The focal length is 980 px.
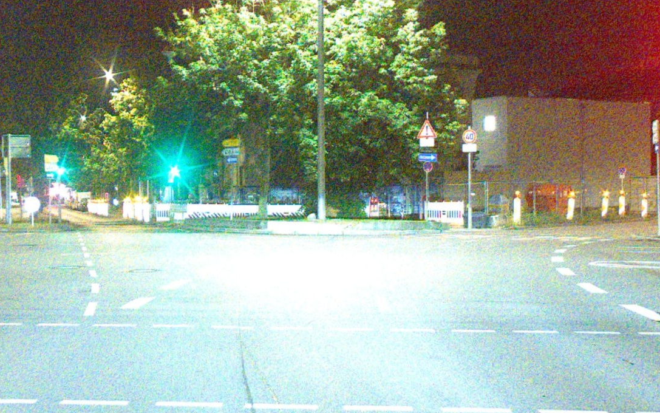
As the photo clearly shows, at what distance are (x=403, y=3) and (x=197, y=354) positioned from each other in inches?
1568

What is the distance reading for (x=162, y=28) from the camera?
144 feet

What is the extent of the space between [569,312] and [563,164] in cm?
6853

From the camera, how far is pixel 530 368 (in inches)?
352

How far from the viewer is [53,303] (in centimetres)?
1352

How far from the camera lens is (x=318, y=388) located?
25.8ft

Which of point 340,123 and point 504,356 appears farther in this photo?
point 340,123

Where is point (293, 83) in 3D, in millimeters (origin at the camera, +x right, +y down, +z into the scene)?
(-1518, -4858, 40598)

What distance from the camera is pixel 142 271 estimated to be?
63.9 ft

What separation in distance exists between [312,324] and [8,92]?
49.4 m

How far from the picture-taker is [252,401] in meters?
7.30

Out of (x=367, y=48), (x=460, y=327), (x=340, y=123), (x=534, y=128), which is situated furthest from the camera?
(x=534, y=128)

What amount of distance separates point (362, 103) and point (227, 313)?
101 ft

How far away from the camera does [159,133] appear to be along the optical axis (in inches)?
2214

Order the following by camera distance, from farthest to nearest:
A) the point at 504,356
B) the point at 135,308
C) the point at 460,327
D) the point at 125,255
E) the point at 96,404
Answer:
the point at 125,255 > the point at 135,308 > the point at 460,327 > the point at 504,356 > the point at 96,404

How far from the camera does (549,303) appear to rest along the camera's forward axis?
1390 centimetres

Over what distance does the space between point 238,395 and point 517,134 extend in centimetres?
7106

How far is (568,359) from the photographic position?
946cm

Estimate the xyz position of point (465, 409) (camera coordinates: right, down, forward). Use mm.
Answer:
(977, 1398, 7239)

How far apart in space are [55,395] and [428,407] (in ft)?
9.28

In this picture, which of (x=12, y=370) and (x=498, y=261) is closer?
(x=12, y=370)

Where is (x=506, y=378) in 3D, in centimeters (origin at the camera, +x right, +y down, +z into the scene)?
(148, 137, 839)

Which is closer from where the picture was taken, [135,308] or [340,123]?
[135,308]
